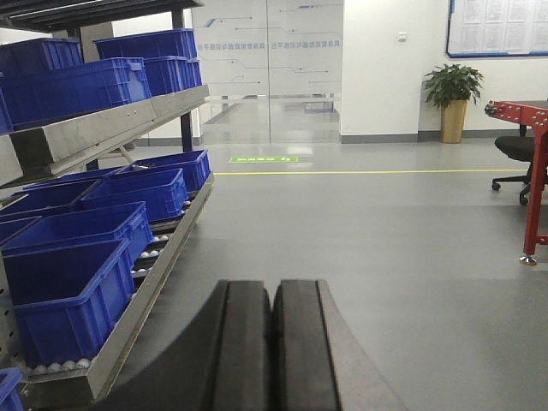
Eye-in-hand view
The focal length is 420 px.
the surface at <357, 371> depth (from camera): 0.08 metres
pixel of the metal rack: <104, 128>
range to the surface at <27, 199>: 2.03 metres
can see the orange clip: no
